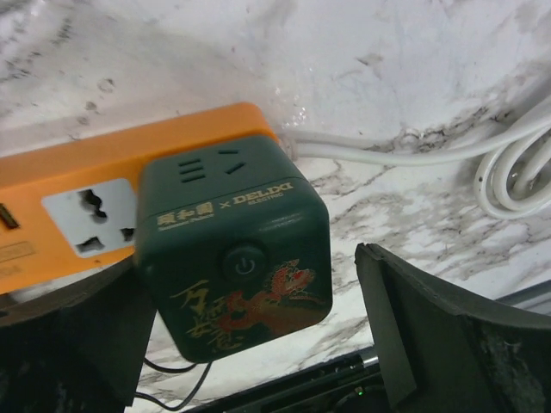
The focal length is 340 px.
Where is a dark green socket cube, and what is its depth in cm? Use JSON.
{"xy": [232, 257], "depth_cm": 9.3}
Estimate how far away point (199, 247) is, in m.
0.090
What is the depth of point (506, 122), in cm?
21.4
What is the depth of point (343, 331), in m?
0.294
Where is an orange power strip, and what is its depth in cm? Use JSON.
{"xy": [40, 180], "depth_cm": 12.7}
